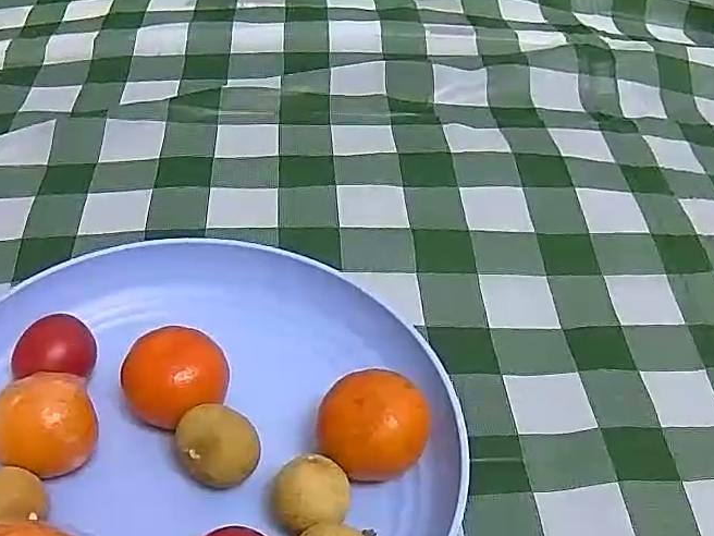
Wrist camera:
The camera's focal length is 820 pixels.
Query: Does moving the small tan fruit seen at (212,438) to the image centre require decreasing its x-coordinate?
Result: no
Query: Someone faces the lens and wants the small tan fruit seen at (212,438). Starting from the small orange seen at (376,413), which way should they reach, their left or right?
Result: right
